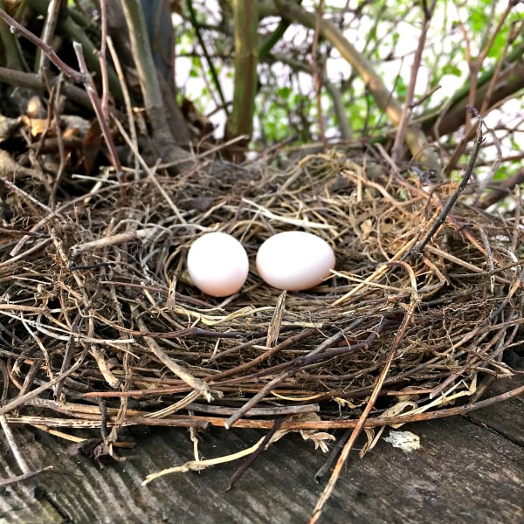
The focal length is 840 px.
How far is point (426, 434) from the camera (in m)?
0.264
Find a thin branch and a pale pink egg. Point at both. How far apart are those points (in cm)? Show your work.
Thin branch: at (452, 197), depth: about 27.6 cm
Pale pink egg: at (294, 260), depth: about 33.7 cm
Gap in the image plane: about 5.3 cm
Depth gap = 33.7 - 27.6 = 6.1 cm
Straight-line distance = sqrt(gap in the image plane^2 + depth gap^2) = sqrt(5.3^2 + 6.1^2) = 8.1 cm
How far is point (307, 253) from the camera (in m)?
0.340
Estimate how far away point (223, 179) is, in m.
0.409
